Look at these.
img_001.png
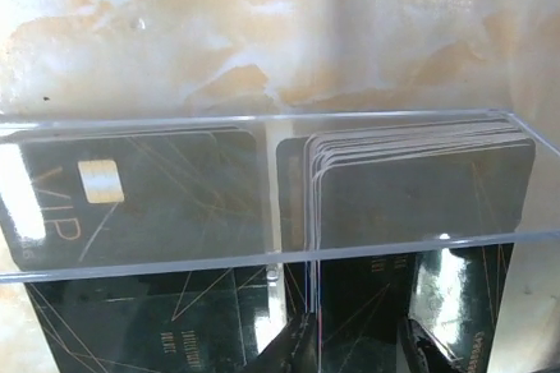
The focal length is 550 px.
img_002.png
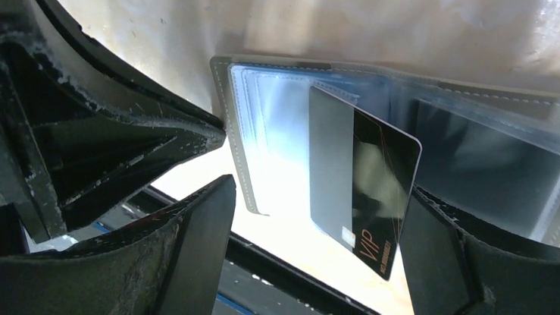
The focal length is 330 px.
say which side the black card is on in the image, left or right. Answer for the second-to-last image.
Left
